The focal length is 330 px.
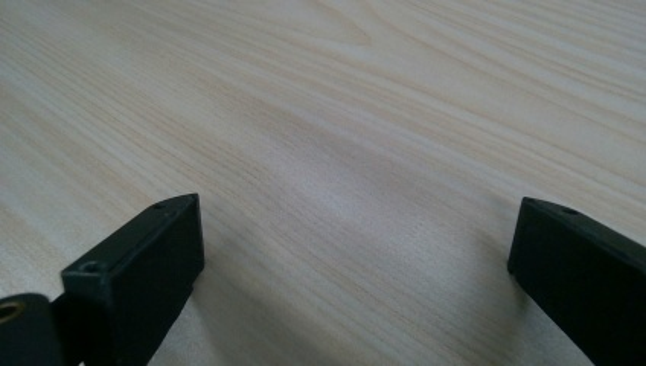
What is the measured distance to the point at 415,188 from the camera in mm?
111

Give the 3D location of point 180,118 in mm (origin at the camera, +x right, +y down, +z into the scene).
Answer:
(-53, -24, 123)

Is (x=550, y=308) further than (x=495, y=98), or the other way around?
(x=495, y=98)

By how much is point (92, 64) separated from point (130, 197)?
0.068 meters

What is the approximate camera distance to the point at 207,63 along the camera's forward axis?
136 millimetres

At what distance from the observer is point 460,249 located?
0.335 ft

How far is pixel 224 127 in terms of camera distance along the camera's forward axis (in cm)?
12.2

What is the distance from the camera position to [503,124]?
12.4 centimetres

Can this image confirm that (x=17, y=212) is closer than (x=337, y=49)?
Yes

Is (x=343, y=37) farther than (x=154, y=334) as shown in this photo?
Yes

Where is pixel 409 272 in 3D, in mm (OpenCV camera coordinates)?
(26, 27, 99)

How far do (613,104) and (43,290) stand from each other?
0.676 ft

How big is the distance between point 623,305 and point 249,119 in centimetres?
11.3

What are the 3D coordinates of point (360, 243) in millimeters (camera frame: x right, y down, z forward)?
(12, 19, 103)

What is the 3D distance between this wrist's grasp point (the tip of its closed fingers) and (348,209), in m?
0.005

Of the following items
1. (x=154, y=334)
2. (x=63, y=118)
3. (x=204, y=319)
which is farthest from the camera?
(x=63, y=118)

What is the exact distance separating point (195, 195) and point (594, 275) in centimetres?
8.5

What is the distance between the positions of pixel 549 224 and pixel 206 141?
106 mm

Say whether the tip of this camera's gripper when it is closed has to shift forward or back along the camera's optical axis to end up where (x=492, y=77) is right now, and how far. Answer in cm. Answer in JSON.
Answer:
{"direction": "forward", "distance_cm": 2.2}

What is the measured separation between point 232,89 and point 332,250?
7.5cm

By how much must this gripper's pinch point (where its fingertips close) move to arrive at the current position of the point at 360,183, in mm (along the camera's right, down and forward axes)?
(4, -6, 0)

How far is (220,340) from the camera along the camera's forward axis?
9.0 cm

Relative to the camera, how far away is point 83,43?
0.464 ft

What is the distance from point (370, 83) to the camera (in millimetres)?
132

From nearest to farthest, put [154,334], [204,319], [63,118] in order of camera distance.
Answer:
1. [154,334]
2. [204,319]
3. [63,118]

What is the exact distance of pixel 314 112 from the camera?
12.5cm

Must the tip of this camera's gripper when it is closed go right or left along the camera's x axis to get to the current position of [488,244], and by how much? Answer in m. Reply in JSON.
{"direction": "right", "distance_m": 0.043}
